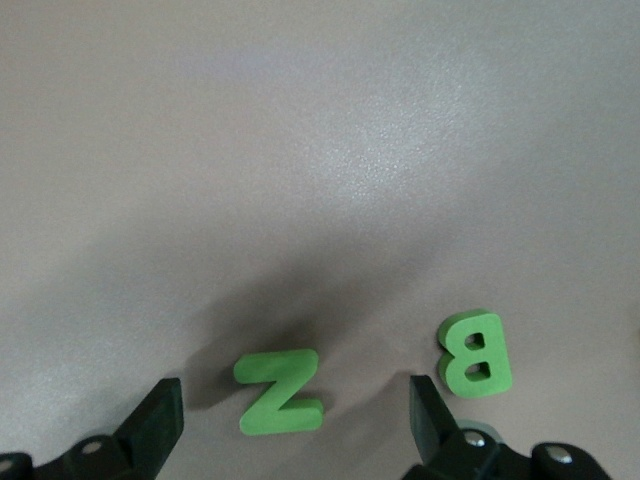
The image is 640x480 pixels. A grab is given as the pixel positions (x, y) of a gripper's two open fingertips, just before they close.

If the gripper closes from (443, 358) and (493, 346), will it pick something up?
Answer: No

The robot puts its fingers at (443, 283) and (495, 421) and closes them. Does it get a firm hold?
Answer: Yes

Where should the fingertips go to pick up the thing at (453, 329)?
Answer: [[408, 366], [528, 338]]

